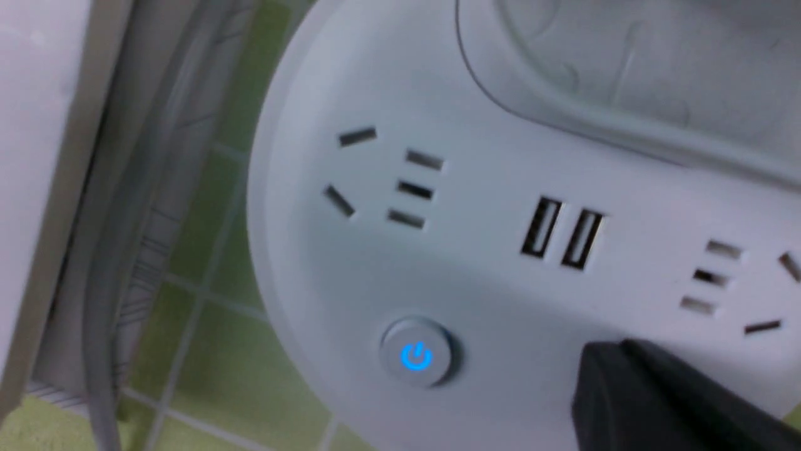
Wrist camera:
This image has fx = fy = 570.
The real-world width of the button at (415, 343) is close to 1.5 cm.
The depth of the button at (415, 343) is 11.7 cm.
